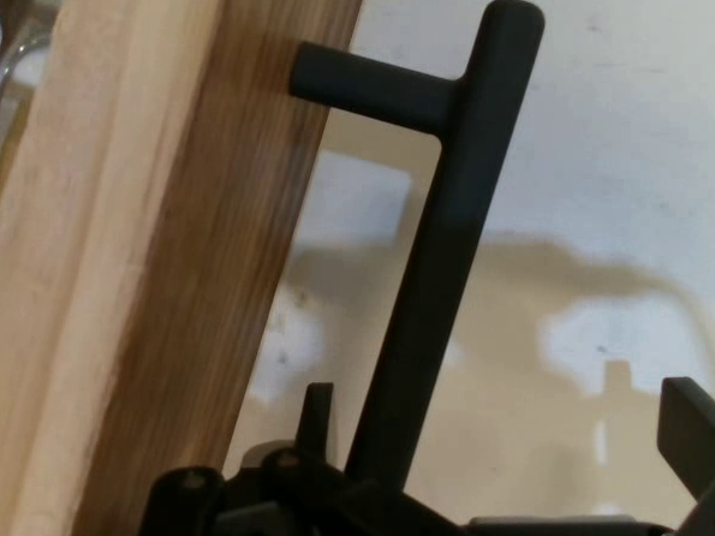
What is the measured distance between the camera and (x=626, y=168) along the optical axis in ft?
0.771

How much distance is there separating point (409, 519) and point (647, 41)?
0.192 meters

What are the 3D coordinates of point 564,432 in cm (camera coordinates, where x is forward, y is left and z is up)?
(23.3, -6.6, -5.3)

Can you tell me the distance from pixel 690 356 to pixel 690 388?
0.077 m

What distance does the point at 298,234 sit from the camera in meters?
0.250

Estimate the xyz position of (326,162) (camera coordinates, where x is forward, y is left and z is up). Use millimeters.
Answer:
(250, 11, 36)

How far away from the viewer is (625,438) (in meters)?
0.230

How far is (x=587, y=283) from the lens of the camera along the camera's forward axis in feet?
0.770

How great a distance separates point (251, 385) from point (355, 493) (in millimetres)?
143

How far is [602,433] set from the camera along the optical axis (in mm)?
231

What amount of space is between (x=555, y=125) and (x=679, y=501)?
12.5 centimetres

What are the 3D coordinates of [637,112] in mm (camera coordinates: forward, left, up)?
(236, -90, 50)

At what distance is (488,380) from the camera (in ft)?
0.779

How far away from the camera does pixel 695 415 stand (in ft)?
0.494

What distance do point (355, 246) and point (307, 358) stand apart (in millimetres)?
41

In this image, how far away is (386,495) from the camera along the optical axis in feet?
0.357

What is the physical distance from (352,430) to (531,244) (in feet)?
0.281

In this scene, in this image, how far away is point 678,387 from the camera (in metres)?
0.160
